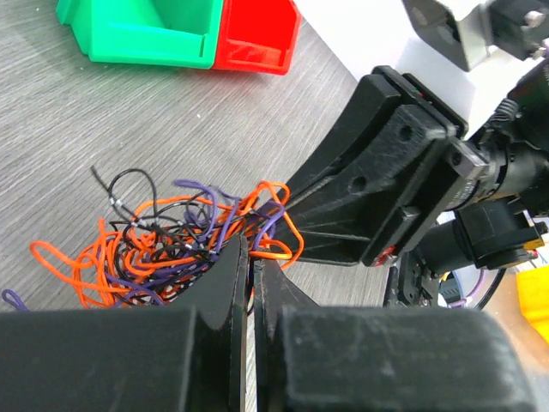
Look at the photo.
Does the camera see the point at x=10, y=294 at a greater distance than the point at x=151, y=77? No
which of the point at x=223, y=96 and the point at x=57, y=178 does the camera see from farther away I think the point at x=223, y=96.
Who's closer to the camera, the point at x=126, y=335 or the point at x=96, y=82? It looks like the point at x=126, y=335 is nearer.
Looking at this photo, what's the depth of the point at x=436, y=201? I'd estimate 0.192 metres.
How far is the point at x=10, y=294 to the point at x=223, y=96? It's about 0.274 metres.
